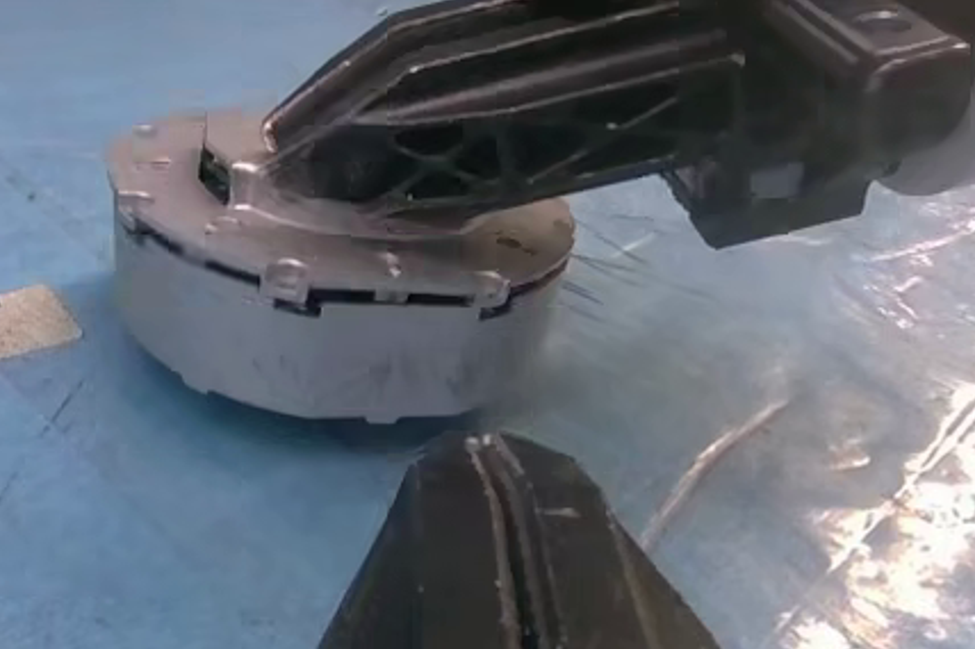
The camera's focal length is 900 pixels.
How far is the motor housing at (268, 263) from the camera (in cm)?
16.0
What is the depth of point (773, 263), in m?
0.282
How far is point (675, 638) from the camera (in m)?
0.068
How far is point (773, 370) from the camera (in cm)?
22.7
